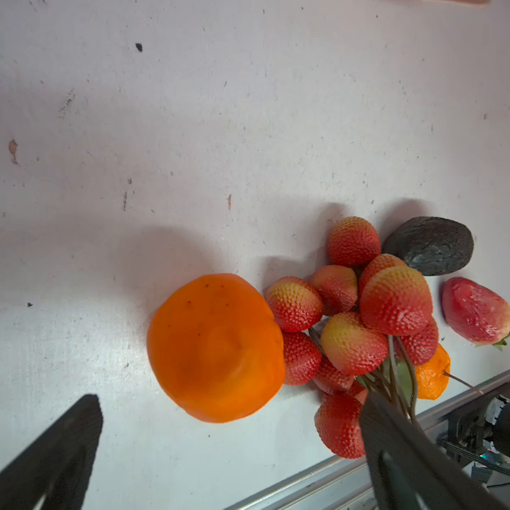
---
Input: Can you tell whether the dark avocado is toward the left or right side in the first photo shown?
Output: right
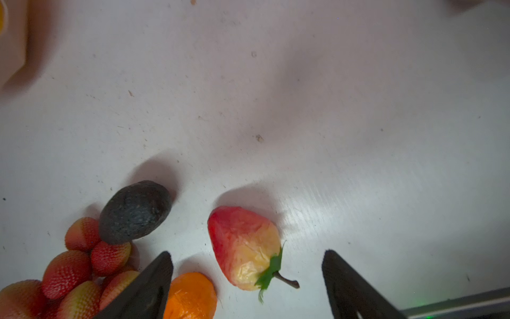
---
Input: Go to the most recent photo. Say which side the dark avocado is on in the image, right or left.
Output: left
